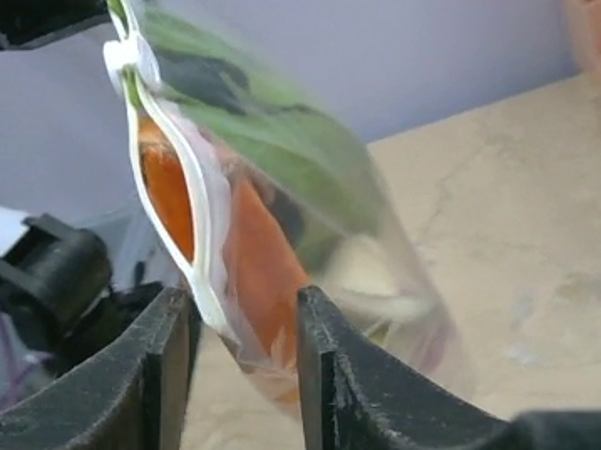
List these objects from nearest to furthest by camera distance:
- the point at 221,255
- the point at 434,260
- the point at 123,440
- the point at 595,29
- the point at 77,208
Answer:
the point at 123,440 → the point at 221,255 → the point at 434,260 → the point at 595,29 → the point at 77,208

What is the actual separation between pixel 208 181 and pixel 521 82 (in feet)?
2.118

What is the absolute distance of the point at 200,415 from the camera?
1.655ft

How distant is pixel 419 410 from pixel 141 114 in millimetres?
95

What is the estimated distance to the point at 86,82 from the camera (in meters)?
0.727

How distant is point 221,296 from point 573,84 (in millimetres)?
609

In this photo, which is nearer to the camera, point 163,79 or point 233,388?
point 163,79

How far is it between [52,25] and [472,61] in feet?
1.780

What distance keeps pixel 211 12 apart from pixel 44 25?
0.448 meters

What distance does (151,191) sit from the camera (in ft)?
0.466

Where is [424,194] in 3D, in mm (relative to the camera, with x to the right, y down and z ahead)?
(111, -27, 609)

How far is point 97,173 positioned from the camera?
79.8cm

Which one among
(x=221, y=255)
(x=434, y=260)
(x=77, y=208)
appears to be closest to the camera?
(x=221, y=255)

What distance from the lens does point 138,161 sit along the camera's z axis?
14.3cm

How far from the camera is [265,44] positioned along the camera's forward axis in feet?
2.280

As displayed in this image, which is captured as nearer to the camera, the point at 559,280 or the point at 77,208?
the point at 559,280

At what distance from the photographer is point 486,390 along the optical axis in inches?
16.83

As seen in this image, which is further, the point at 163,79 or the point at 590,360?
the point at 590,360

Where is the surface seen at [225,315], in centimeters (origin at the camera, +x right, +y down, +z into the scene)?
(-1.6, 1.9, 13.7)

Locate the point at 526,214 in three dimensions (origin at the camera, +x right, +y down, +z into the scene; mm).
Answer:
(179, -8, 539)

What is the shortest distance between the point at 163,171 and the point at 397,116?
24.57 inches

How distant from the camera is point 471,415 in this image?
0.077m

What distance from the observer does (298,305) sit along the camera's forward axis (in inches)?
5.43
